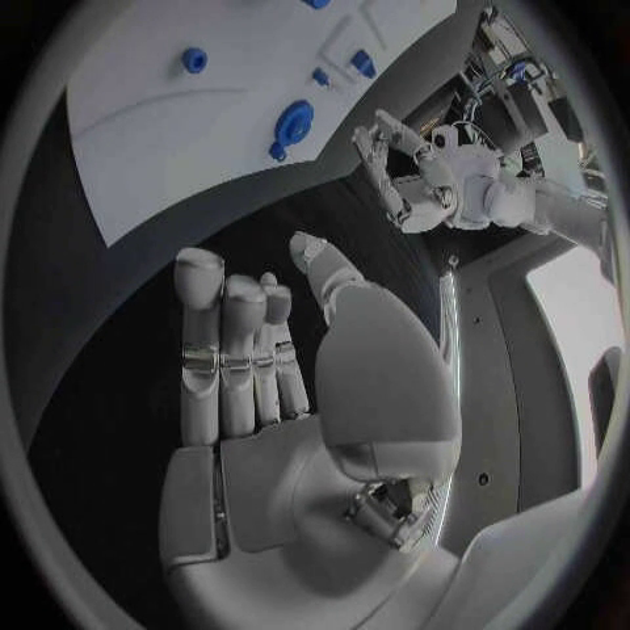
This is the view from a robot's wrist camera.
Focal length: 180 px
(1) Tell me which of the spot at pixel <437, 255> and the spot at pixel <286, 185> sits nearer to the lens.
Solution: spot at pixel <286, 185>
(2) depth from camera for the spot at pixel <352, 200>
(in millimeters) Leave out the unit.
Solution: 1240
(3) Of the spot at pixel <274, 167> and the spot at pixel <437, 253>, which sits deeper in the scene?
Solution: spot at pixel <437, 253>
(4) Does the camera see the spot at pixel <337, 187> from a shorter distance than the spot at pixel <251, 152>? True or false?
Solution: False
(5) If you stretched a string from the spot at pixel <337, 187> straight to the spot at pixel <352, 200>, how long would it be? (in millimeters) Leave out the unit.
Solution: 157
